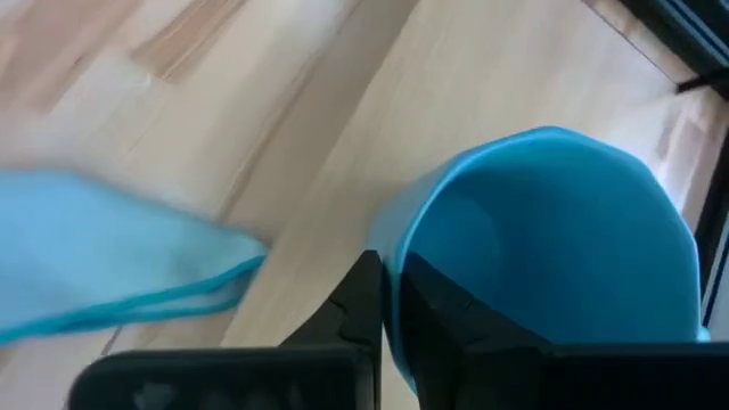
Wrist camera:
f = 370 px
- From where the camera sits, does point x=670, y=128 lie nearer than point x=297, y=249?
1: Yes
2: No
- 2
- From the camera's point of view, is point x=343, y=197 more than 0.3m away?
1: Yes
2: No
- 2
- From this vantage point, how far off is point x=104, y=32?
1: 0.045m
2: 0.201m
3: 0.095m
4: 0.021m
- 2
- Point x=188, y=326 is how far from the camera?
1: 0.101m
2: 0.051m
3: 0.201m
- 3
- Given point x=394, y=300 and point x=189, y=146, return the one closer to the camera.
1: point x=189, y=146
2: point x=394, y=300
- 2
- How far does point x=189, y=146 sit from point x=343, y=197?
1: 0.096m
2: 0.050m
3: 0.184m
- 1
